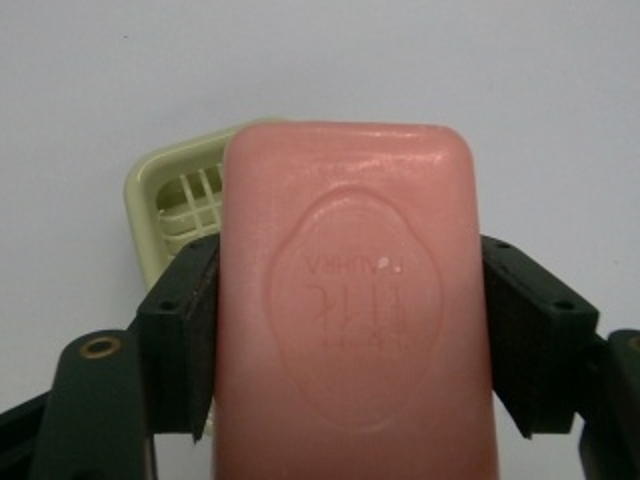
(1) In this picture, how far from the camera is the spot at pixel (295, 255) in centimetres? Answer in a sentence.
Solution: Along the camera's viewing axis, the spot at pixel (295, 255) is 7.5 cm out.
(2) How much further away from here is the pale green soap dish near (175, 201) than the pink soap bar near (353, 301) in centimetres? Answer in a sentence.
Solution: The pale green soap dish near (175, 201) is more remote from the camera than the pink soap bar near (353, 301) by 12.1 cm.
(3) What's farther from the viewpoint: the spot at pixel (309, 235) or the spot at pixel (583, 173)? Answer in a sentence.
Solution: Checking the spot at pixel (309, 235) against the spot at pixel (583, 173), the farther from the camera turns out to be the spot at pixel (583, 173).
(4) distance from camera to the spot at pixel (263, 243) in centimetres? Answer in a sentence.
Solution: The spot at pixel (263, 243) sits 7.5 cm from the camera.
